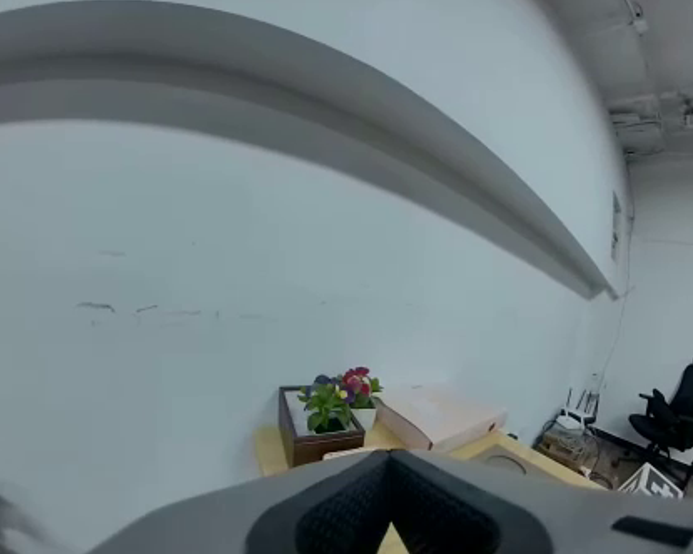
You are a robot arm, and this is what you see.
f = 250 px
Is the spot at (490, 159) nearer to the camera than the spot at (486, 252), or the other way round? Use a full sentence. When the spot at (486, 252) and the spot at (490, 159) are compared by distance to the camera, the closer is the spot at (490, 159).
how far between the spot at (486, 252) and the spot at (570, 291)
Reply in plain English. Straight-line distance, the spot at (486, 252) to the spot at (570, 291): 1.014 m.
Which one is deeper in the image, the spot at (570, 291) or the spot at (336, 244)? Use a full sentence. When the spot at (336, 244) and the spot at (570, 291) are compared by camera distance, the farther is the spot at (570, 291).
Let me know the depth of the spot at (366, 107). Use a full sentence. From where the picture was taken, the spot at (366, 107) is about 0.536 m away.
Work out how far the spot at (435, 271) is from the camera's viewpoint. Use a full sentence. The depth of the spot at (435, 271) is 0.706 m.
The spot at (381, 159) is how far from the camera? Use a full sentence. The camera sees the spot at (381, 159) at a depth of 0.615 m.
